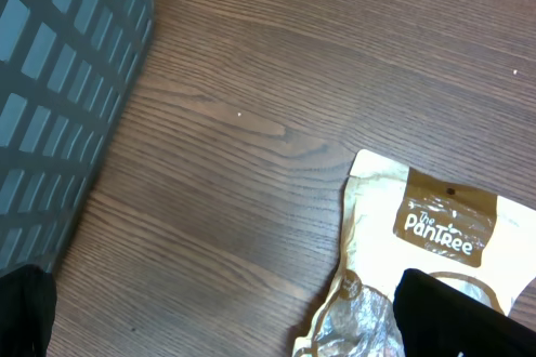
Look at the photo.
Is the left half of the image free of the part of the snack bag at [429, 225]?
yes

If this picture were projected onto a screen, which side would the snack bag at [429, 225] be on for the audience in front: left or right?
right

